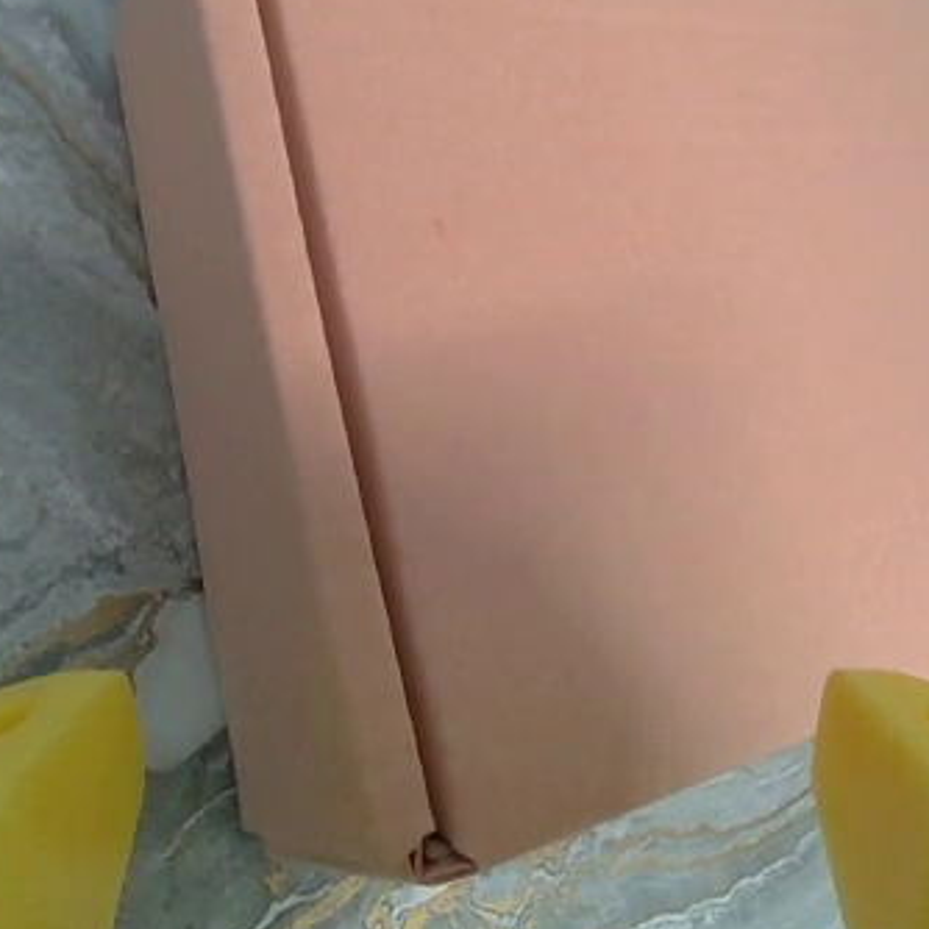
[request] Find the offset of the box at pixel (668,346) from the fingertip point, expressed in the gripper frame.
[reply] 0.021 m to the right, 0.016 m up, 0.041 m forward
